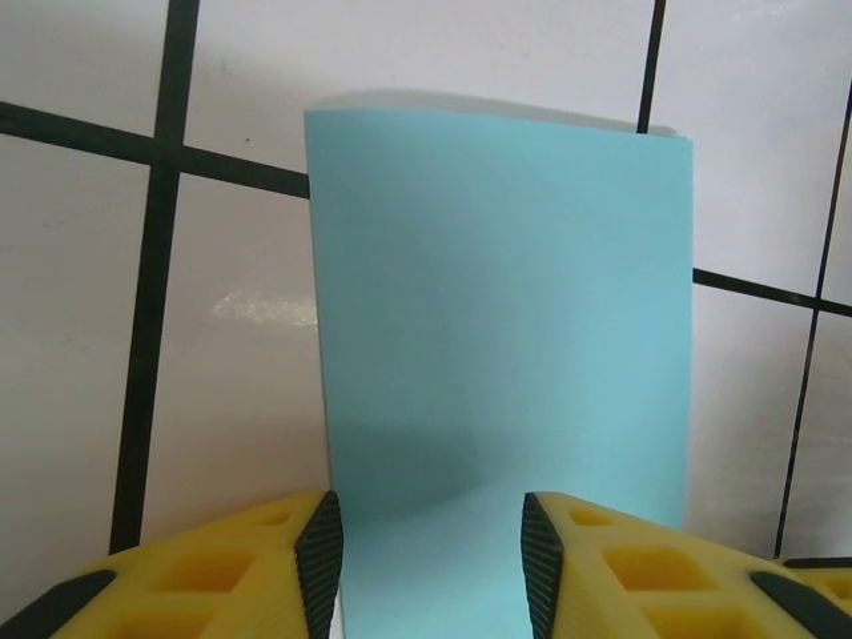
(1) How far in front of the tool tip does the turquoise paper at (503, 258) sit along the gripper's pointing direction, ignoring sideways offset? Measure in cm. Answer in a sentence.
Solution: In the pointing direction, the distance still to close between the jaws and the turquoise paper is 3.4 centimeters.
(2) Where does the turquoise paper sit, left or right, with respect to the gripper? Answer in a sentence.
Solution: With respect to the fingers, the turquoise paper is located on the right.
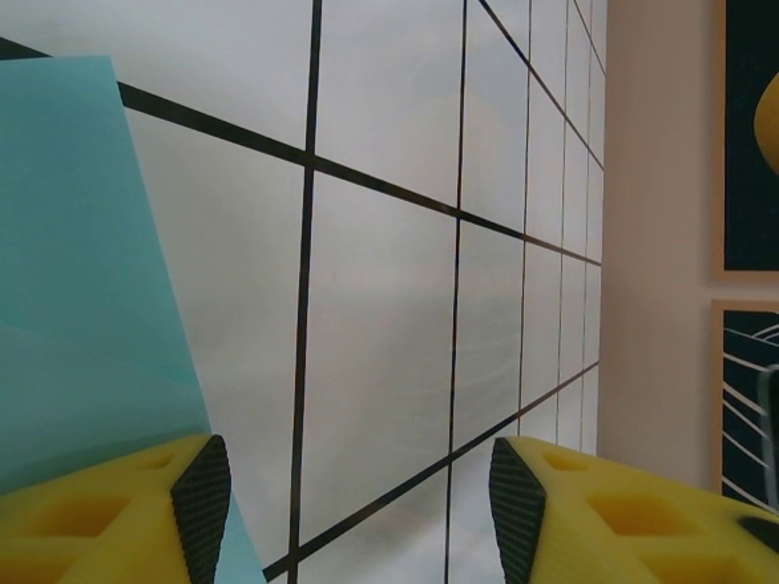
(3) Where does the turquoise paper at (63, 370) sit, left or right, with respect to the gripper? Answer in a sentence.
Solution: With respect to the fingers, the turquoise paper is located on the left.
